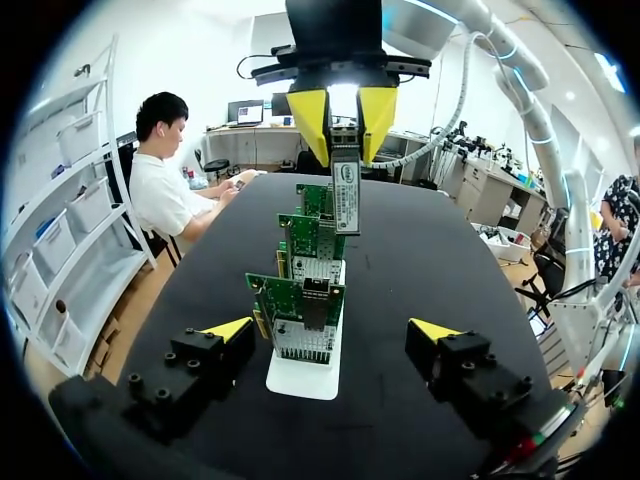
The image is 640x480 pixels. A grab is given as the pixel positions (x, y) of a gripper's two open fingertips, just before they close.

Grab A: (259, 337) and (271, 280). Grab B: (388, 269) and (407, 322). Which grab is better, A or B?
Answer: A

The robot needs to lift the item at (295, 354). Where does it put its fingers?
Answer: [[241, 301], [352, 305]]

